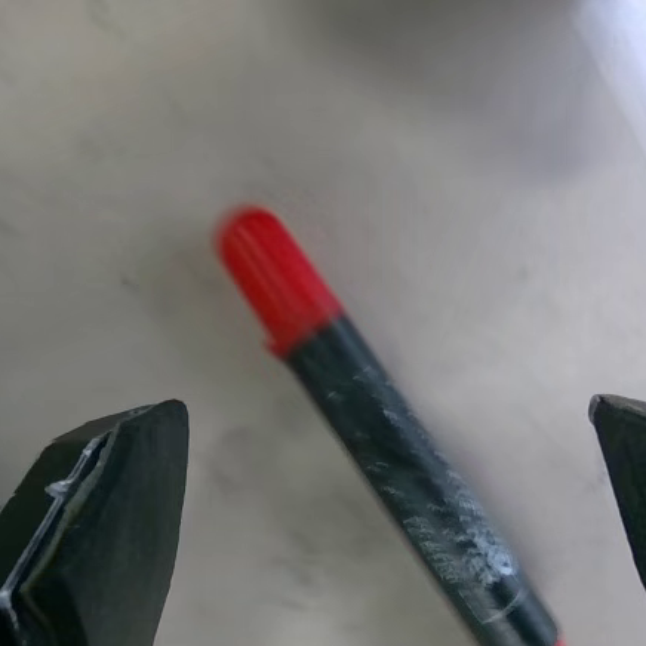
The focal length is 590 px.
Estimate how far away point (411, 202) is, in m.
0.135
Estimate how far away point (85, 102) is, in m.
0.125
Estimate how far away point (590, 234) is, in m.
0.143
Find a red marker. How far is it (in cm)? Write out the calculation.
Location: (380, 446)
Endpoints: (357, 466), (419, 423)
Apparent size = sqrt((419 - 357)^2 + (466 - 423)^2) = 75 px
Actual size: about 1.6 cm
Depth = focal length * actual size / apparent size = 590 * 1.6 / 75 = 12.6 cm
